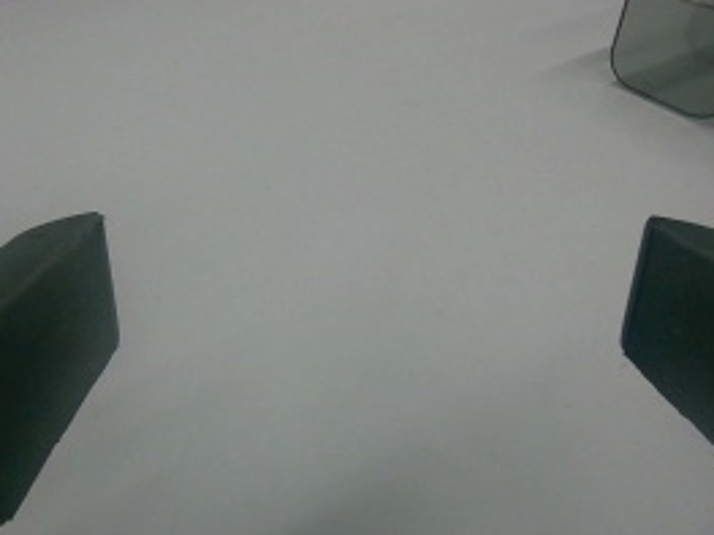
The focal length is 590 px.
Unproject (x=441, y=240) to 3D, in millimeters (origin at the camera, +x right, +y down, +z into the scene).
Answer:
(27, -9, 195)

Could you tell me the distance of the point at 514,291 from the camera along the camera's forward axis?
0.178 m

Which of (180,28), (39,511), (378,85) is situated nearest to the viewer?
(39,511)

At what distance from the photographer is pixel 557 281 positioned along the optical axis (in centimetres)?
18.2

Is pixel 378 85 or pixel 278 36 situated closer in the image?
pixel 378 85

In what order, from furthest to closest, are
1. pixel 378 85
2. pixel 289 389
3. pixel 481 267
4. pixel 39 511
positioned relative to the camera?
pixel 378 85 → pixel 481 267 → pixel 289 389 → pixel 39 511

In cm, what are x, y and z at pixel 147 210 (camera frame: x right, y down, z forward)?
(-7.3, -2.0, 20.1)

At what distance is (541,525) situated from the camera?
0.411 ft

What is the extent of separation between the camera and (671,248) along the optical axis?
88 millimetres

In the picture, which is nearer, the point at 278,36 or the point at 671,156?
the point at 671,156

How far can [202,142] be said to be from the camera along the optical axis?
236mm

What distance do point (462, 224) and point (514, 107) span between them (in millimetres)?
94

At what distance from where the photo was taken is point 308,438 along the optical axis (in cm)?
13.8

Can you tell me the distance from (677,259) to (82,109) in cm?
24.7

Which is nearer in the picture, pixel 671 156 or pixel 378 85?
pixel 671 156

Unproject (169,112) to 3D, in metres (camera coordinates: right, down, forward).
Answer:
(-0.083, -0.069, 0.255)

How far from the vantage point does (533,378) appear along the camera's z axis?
154 millimetres

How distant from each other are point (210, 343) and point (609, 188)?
156 millimetres

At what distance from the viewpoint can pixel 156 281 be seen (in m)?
0.175

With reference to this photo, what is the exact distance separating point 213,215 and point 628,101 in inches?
7.79

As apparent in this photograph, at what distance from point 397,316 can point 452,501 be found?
5.5 cm

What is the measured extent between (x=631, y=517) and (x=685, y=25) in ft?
0.689

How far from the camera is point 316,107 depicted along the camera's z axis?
26.2cm
